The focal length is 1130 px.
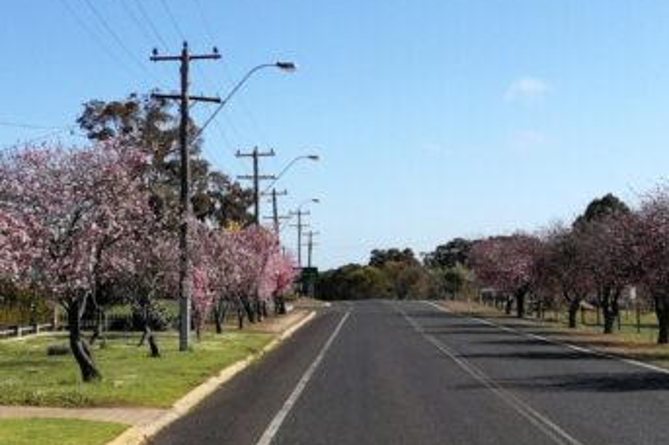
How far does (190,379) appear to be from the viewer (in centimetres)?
2408

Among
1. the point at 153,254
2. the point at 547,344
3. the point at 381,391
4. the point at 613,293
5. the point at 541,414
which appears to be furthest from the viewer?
the point at 613,293

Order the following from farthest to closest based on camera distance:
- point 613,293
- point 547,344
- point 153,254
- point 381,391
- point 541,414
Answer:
1. point 613,293
2. point 547,344
3. point 153,254
4. point 381,391
5. point 541,414

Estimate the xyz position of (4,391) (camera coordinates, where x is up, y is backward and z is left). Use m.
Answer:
(-3.15, -20.51, 6.14)

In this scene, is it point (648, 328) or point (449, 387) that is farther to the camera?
point (648, 328)

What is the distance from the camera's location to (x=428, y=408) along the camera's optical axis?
19.1 metres

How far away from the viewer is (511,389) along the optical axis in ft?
75.2

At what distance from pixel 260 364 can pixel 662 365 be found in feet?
36.0

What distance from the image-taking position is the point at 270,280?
70.2 metres

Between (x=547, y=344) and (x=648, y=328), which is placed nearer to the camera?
(x=547, y=344)

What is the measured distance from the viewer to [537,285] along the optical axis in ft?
248

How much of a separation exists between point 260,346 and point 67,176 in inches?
645

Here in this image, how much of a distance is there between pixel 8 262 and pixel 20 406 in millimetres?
4753

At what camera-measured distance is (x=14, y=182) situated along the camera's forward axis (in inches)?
958

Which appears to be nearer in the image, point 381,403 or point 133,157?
point 381,403

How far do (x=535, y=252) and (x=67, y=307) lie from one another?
54284 millimetres

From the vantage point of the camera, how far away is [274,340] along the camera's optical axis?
46.4 metres

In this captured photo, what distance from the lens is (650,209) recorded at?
44.9m

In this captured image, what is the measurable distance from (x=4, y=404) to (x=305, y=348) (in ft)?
72.5

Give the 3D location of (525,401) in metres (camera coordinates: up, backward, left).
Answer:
(-3.17, -20.54, -3.36)

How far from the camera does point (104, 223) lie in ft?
77.3

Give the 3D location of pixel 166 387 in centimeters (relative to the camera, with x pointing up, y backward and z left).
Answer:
(-324, -2192, 330)

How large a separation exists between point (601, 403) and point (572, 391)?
7.48ft
